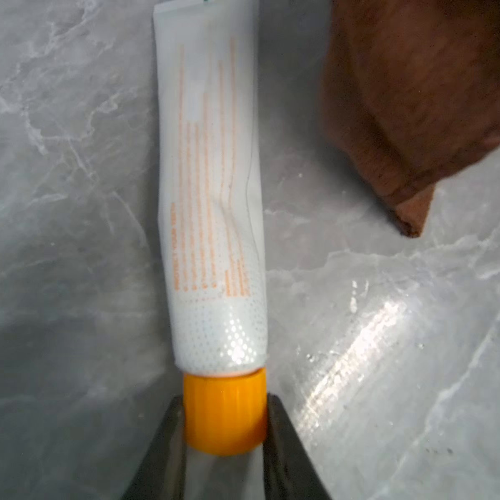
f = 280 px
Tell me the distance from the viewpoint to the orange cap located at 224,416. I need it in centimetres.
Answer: Around 8.4 cm.
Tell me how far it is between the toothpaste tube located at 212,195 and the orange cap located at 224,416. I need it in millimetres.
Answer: That's roughly 69 mm.
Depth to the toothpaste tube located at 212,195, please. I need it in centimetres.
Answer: Its depth is about 10.3 cm.
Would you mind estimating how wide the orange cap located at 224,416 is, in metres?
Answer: Maybe 0.026 m.
